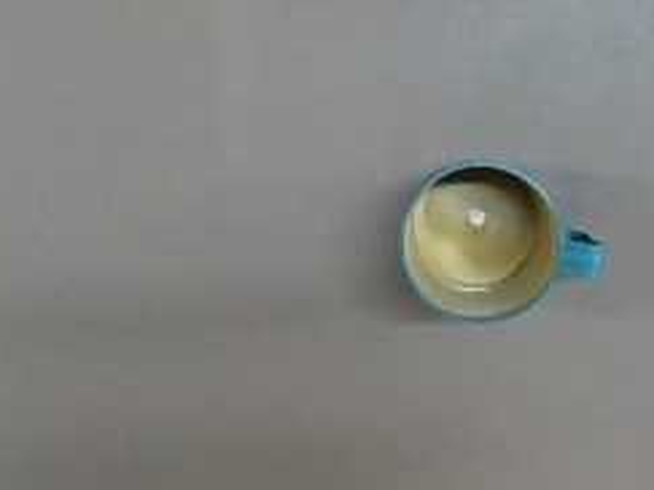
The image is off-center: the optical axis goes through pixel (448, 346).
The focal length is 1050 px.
x, y, z in cm of the cup relative to the camera (x forward, y right, z down)? 61.7, 2.2, -6.2
camera frame is x forward, y right, z down. where is the handle, in cm? 59.5, 7.7, -5.2
